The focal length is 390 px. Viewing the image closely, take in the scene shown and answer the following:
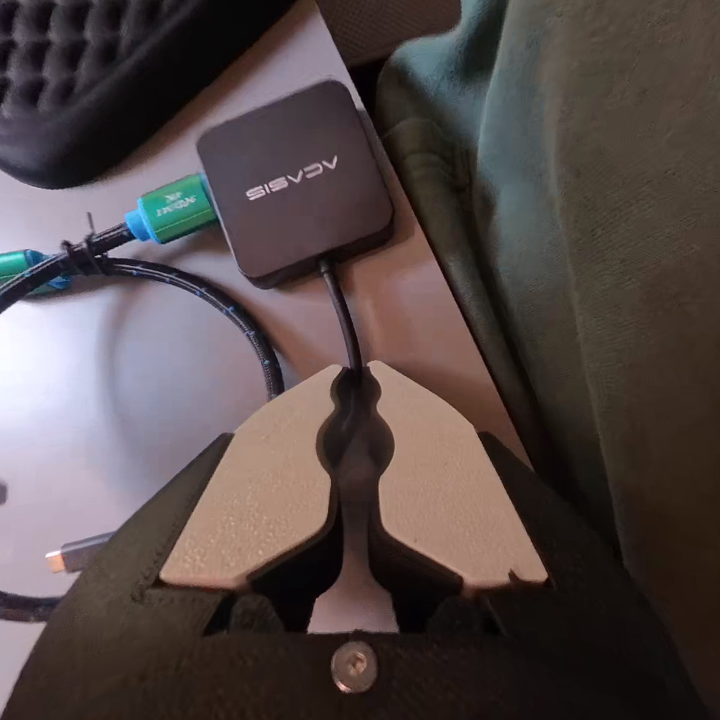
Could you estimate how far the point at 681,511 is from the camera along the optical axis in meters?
0.105

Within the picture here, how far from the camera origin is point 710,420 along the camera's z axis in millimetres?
94

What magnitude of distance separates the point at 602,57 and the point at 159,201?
0.137 meters

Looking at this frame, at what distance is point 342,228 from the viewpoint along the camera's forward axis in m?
0.145

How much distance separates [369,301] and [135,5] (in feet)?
0.462

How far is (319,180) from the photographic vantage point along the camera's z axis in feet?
0.484

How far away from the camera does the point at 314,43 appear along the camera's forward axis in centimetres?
17.4

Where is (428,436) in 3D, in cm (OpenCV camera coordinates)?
(1.6, 1.9, 9.4)

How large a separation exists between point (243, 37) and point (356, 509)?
0.193 m

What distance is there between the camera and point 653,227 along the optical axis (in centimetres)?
9.0

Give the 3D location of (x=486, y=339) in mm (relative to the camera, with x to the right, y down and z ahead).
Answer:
(47, -6, 150)

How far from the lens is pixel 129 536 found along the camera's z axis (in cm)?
6.7

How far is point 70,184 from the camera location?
0.175 m

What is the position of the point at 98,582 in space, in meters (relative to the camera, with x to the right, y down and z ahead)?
(-0.042, 0.036, 0.059)

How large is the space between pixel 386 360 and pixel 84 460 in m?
0.130

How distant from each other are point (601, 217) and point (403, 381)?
63 mm

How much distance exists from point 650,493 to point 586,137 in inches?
3.73

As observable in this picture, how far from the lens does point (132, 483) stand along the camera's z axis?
0.507 ft
